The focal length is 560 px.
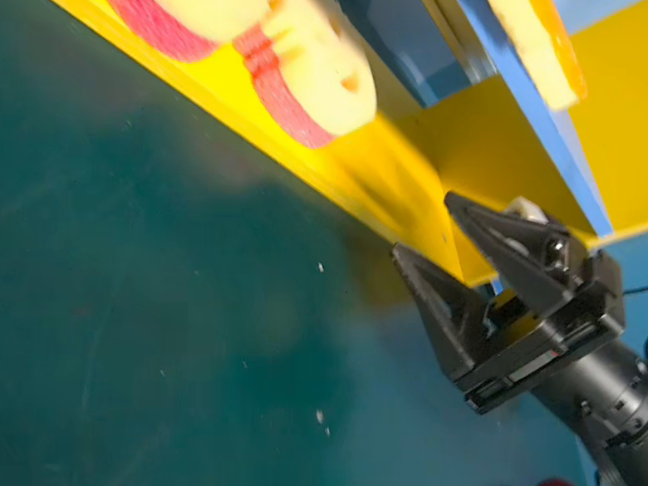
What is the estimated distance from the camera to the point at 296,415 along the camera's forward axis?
0.273 metres

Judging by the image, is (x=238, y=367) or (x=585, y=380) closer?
(x=238, y=367)

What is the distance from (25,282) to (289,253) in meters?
0.159

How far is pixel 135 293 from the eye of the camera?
20.9 cm

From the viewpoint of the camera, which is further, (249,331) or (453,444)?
(453,444)

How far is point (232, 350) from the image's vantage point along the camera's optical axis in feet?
0.811

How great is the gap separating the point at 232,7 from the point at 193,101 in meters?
0.052

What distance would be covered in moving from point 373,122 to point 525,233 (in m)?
0.180

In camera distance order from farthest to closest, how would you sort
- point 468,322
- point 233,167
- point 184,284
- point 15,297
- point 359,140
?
point 359,140 > point 468,322 > point 233,167 > point 184,284 > point 15,297

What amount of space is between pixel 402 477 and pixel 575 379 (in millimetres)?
114

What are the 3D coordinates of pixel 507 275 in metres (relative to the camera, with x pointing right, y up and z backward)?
(0.091, -0.015, -0.292)

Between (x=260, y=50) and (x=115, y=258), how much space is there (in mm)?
151

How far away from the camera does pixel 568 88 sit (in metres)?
0.310

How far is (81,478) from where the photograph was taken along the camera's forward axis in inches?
6.72

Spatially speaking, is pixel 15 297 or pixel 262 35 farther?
pixel 262 35

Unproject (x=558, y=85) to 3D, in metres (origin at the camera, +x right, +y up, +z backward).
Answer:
(0.124, 0.078, -0.307)

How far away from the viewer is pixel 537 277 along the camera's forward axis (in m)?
0.289

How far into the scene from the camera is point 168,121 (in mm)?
257

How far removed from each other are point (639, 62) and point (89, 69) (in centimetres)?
47.8

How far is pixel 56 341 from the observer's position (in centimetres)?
17.6

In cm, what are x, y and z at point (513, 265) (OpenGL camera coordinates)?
(9.3, -1.1, -29.0)

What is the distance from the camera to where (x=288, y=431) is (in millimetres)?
265

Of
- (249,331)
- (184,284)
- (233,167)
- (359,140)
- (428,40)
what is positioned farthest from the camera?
(428,40)
